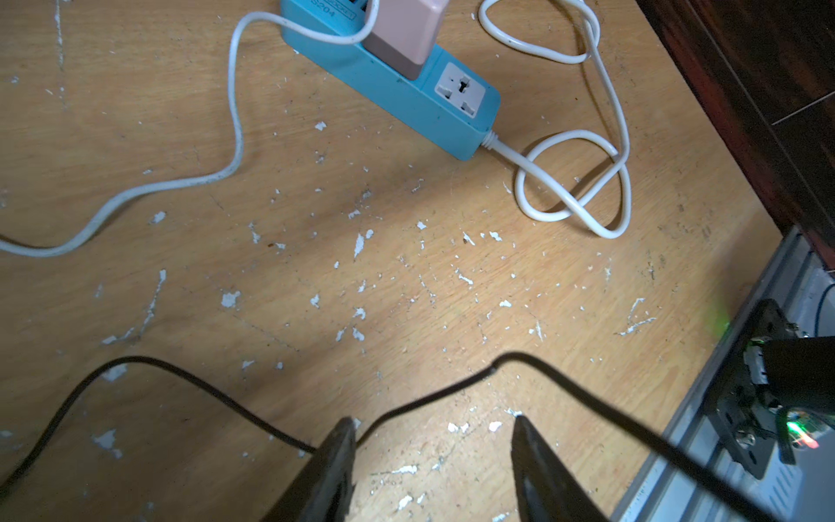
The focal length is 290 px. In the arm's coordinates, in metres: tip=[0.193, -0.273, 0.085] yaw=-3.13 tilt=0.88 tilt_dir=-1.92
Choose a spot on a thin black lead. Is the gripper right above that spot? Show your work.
Thin black lead: at (181, 373)
Going straight down, the gripper lands at: (374, 408)
Offset right in the picture: about -0.091 m
Offset up in the picture: about 0.017 m
Picture right, in the arm's axes = (cos(yaw), sin(yaw)) = (cos(-3.13), sin(-3.13)) = (-1.000, -0.012)
Picture up, in the arm's axes = (-sin(yaw), cos(yaw)) = (0.012, -1.000)
Move = offset right * picture right + offset up * picture up = -0.091 * (-1.000, -0.012) + 0.017 * (0.012, -1.000) = (0.091, -0.016) m
New position = tip + move = (0.193, -0.273) + (0.091, -0.016) = (0.284, -0.289) m
Distance to move = sqrt(0.091^2 + (-0.016)^2) = 0.092 m
Lined up (within 0.02 m)? 0.092 >= 0.02, so no
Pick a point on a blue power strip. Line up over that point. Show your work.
Blue power strip: at (407, 90)
Going straight down, the gripper lands at: (374, 408)
Offset right in the picture: about 0.006 m
Offset up in the picture: about 0.187 m
Picture right, in the arm's axes = (cos(yaw), sin(yaw)) = (cos(-3.13), sin(-3.13)) = (-1.000, -0.012)
Picture up, in the arm's axes = (-sin(yaw), cos(yaw)) = (0.012, -1.000)
Move = offset right * picture right + offset up * picture up = 0.006 * (-1.000, -0.012) + 0.187 * (0.012, -1.000) = (-0.004, -0.187) m
New position = tip + move = (0.193, -0.273) + (-0.004, -0.187) = (0.189, -0.460) m
Distance to move = sqrt((-0.004)^2 + (-0.187)^2) = 0.187 m
Lined up to begin with (within 0.02 m)? 0.187 >= 0.02, so no
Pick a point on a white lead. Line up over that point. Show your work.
White lead: at (235, 113)
Going straight down, the gripper lands at: (374, 408)
Offset right in the picture: about -0.091 m
Offset up in the picture: about 0.148 m
Picture right, in the arm's axes = (cos(yaw), sin(yaw)) = (cos(-3.13), sin(-3.13)) = (-1.000, -0.012)
Picture up, in the arm's axes = (-sin(yaw), cos(yaw)) = (0.012, -1.000)
Move = offset right * picture right + offset up * picture up = -0.091 * (-1.000, -0.012) + 0.148 * (0.012, -1.000) = (0.093, -0.147) m
New position = tip + move = (0.193, -0.273) + (0.093, -0.147) = (0.286, -0.420) m
Distance to move = sqrt(0.093^2 + (-0.147)^2) = 0.174 m
Lined up to begin with (within 0.02 m)? 0.174 >= 0.02, so no
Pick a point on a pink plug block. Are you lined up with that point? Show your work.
Pink plug block: at (402, 31)
Going straight down, the gripper lands at: (374, 408)
Offset right in the picture: about -0.008 m, ignoring height (the point only appears right of the landing spot because of the viewpoint)
Offset up in the picture: about 0.192 m
Picture right, in the arm's axes = (cos(yaw), sin(yaw)) = (cos(-3.13), sin(-3.13)) = (-1.000, -0.012)
Picture up, in the arm's axes = (-sin(yaw), cos(yaw)) = (0.012, -1.000)
Move = offset right * picture right + offset up * picture up = -0.008 * (-1.000, -0.012) + 0.192 * (0.012, -1.000) = (0.010, -0.192) m
New position = tip + move = (0.193, -0.273) + (0.010, -0.192) = (0.203, -0.465) m
Distance to move = sqrt(0.010^2 + (-0.192)^2) = 0.192 m
Lined up (within 0.02 m)? 0.192 >= 0.02, so no
